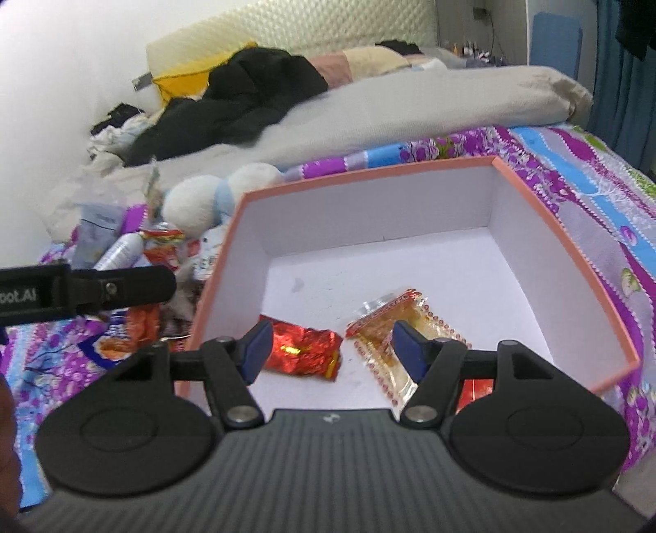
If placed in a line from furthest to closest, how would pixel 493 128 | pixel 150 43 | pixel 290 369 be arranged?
1. pixel 150 43
2. pixel 493 128
3. pixel 290 369

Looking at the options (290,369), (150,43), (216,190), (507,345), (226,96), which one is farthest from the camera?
(150,43)

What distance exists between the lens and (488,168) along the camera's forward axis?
13.67 inches

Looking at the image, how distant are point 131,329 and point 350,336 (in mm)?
304

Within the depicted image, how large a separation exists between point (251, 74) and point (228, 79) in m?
0.070

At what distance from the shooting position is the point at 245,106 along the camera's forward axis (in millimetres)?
756

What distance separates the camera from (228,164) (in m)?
0.640

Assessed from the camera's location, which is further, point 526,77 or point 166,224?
point 526,77

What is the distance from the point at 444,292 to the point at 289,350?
19.4 centimetres

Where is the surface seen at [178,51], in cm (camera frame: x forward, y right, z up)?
(138.2, -95.5, 124.1)

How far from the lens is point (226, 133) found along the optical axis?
2.317 ft

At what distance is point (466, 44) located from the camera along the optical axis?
1.534m

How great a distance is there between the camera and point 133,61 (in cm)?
140.2

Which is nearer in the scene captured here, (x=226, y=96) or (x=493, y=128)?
(x=493, y=128)

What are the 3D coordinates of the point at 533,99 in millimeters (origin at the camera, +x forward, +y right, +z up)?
(609, 536, 413)

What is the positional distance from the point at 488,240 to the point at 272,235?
1.008ft

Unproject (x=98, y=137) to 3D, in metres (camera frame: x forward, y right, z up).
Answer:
(1.343, -1.442, 0.708)

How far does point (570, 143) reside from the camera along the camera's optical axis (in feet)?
1.805

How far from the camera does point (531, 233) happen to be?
0.285m

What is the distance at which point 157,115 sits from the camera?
0.962 m

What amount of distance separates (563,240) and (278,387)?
12.75 inches

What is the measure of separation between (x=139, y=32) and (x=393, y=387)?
7.522 ft

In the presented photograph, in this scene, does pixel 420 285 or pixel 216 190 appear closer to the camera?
pixel 420 285
